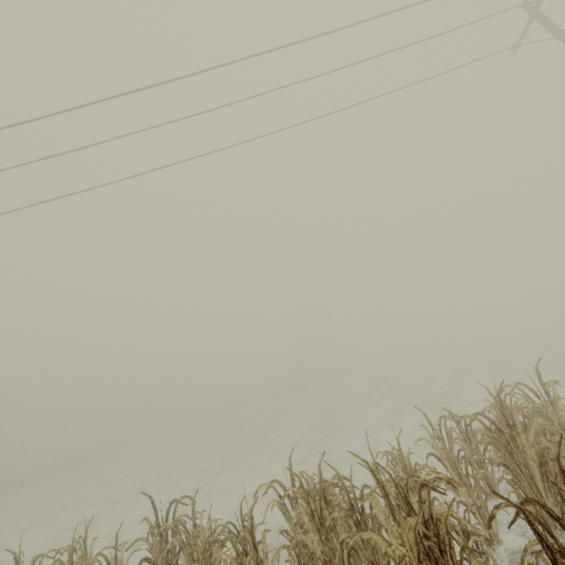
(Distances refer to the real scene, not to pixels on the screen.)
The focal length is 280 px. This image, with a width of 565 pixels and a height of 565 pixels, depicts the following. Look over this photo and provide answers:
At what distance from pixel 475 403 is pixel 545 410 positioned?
832 centimetres

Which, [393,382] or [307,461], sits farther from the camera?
[393,382]

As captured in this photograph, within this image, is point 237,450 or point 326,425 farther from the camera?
point 237,450

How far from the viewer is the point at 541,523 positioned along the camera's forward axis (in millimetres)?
1905

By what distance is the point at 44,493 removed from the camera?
2711 centimetres

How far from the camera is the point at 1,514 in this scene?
919 inches

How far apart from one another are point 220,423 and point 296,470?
3490cm

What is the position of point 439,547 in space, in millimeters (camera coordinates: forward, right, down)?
(2133, 1183, 2003)

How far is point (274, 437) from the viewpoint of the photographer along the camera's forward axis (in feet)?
63.6

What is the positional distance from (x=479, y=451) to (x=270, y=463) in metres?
10.6

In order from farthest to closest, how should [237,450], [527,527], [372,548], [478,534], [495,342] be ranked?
[495,342] > [237,450] > [527,527] > [372,548] > [478,534]

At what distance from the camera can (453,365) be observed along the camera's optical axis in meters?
25.4

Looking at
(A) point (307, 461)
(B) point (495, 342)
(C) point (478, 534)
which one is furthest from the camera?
(B) point (495, 342)

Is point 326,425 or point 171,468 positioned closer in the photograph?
point 326,425

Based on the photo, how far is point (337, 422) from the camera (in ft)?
57.4
